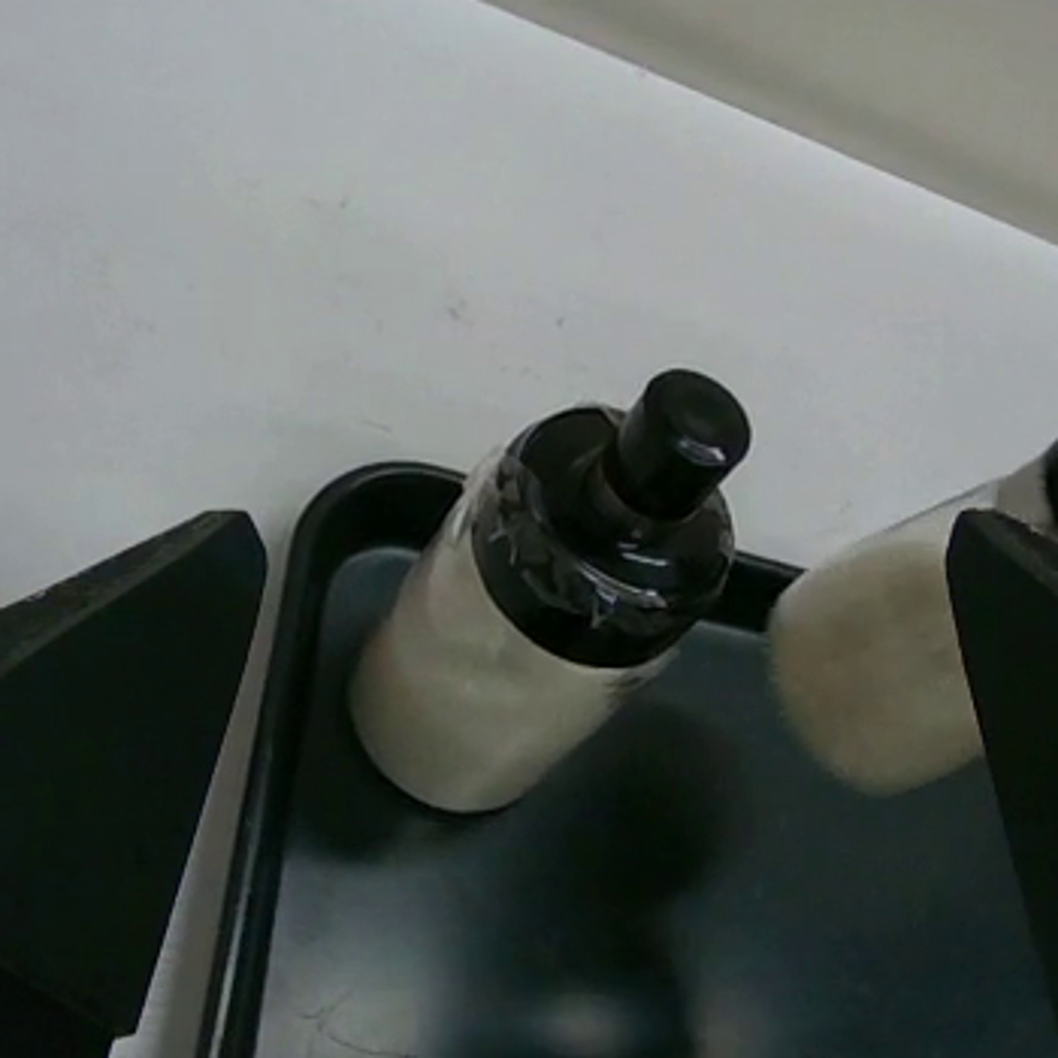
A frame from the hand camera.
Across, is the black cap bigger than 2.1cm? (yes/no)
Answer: Yes
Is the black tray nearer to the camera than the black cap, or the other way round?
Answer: The black cap
